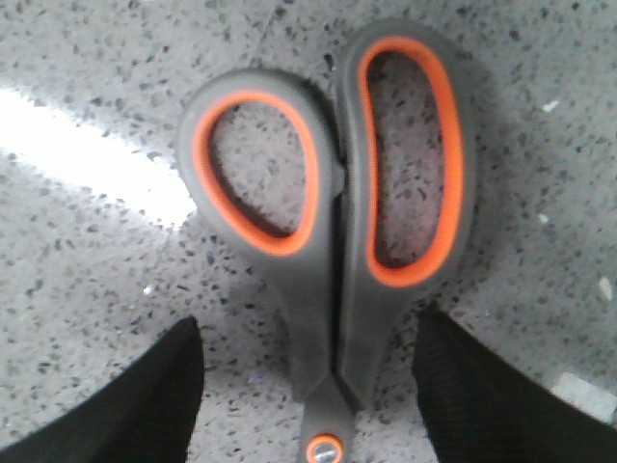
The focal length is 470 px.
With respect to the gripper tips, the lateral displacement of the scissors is 0.8 cm right.
